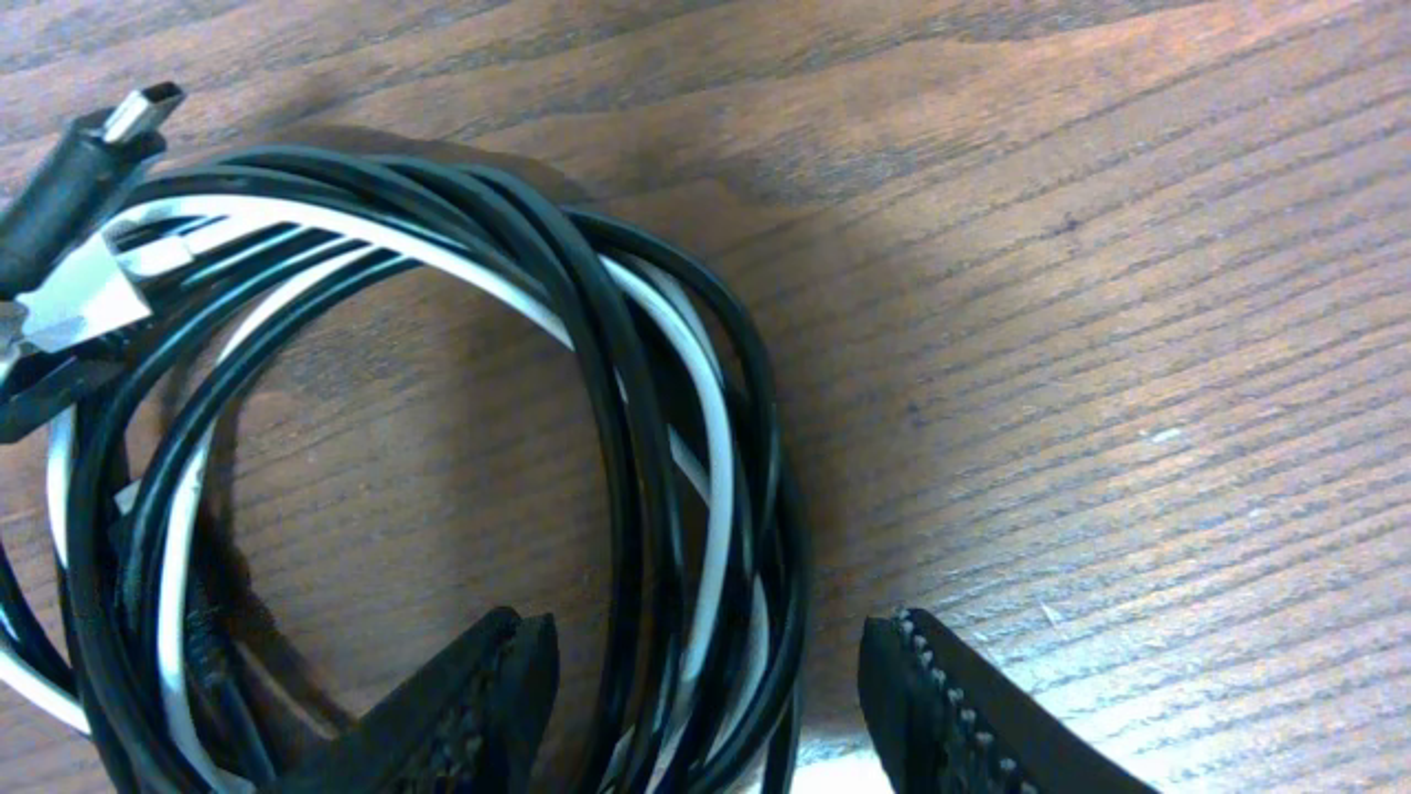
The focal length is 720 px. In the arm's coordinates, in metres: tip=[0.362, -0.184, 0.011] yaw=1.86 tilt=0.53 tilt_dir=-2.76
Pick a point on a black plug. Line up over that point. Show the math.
Black plug: at (100, 153)
Going straight down, the gripper lands at: (705, 643)
Error right in the picture ≈ -0.064 m
Error up in the picture ≈ 0.056 m
Picture right, in the arm's axes = (cos(yaw), sin(yaw)) = (cos(1.86), sin(1.86)) = (-0.285, 0.958)
Picture up, in the arm's axes = (-sin(yaw), cos(yaw)) = (-0.958, -0.285)
Move = error right · picture right + error up · picture up = -0.064 · (-0.285, 0.958) + 0.056 · (-0.958, -0.285) = (-0.035, -0.077) m
Goal = tip + move = (0.362, -0.184) + (-0.035, -0.077) = (0.327, -0.261) m
Distance to move = √((-0.035)² + (-0.077)²) = 0.085 m
Lined up before the move (within 0.02 m)? 0.085 ≥ 0.02, so no
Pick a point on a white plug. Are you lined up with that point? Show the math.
White plug: at (80, 287)
Going straight down, the gripper lands at: (705, 643)
Error right in the picture ≈ -0.086 m
Error up in the picture ≈ 0.048 m
Picture right, in the arm's axes = (cos(yaw), sin(yaw)) = (cos(1.86), sin(1.86)) = (-0.285, 0.958)
Picture up, in the arm's axes = (-sin(yaw), cos(yaw)) = (-0.958, -0.285)
Move = error right · picture right + error up · picture up = -0.086 · (-0.285, 0.958) + 0.048 · (-0.958, -0.285) = (-0.021, -0.096) m
Goal = tip + move = (0.362, -0.184) + (-0.021, -0.096) = (0.341, -0.280) m
Distance to move = √((-0.021)² + (-0.096)²) = 0.098 m
Lined up (within 0.02 m)? 0.098 ≥ 0.02, so no
